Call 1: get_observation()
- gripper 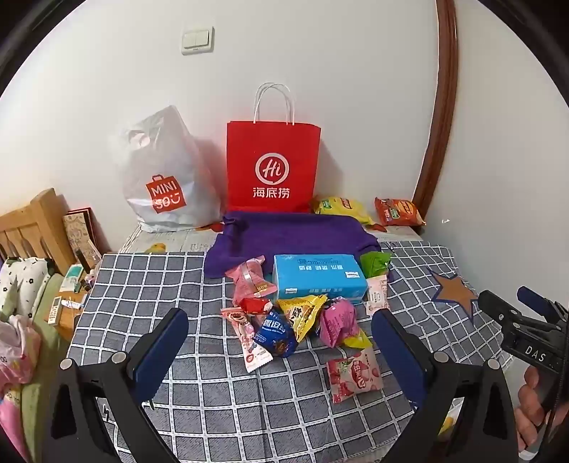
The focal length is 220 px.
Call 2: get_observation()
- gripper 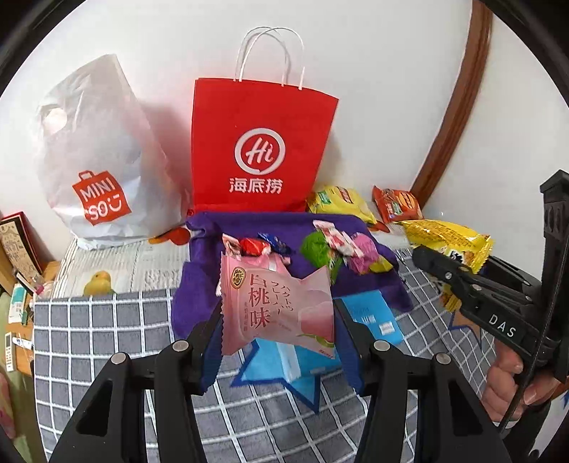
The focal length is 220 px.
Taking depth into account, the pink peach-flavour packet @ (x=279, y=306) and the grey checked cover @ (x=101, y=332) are 275 mm apart.
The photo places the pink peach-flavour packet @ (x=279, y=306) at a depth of 103 mm.
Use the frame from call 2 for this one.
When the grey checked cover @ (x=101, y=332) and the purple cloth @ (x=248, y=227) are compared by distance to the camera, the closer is the grey checked cover.
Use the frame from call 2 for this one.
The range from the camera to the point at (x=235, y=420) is 172 mm.
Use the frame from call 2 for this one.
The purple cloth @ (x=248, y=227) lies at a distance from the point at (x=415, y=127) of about 549 mm.
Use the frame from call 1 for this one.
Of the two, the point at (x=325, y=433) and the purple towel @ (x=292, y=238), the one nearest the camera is the point at (x=325, y=433).
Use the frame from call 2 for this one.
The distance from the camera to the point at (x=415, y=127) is 508 mm.
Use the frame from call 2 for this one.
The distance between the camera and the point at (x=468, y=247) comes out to 128 mm.
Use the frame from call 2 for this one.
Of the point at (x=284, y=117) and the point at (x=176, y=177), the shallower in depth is the point at (x=284, y=117).
